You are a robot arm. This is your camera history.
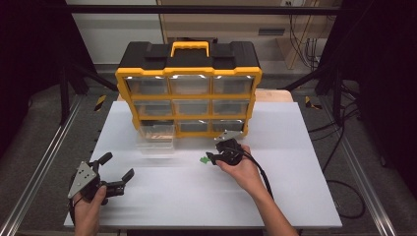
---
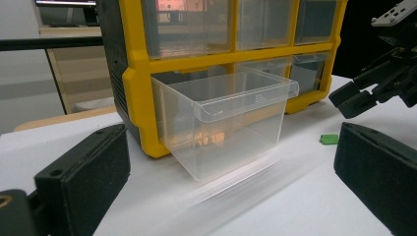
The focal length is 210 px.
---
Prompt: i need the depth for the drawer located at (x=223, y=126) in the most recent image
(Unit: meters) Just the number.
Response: 0.191

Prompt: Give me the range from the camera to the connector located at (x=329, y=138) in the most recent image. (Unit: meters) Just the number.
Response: 0.302

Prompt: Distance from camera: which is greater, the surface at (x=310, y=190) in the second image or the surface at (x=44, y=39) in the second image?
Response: surface at (x=44, y=39) in the second image

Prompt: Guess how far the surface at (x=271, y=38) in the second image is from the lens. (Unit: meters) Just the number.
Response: 0.315

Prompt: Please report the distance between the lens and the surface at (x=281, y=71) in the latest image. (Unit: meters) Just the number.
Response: 0.350

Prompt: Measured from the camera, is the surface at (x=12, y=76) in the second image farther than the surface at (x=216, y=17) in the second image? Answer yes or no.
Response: Yes

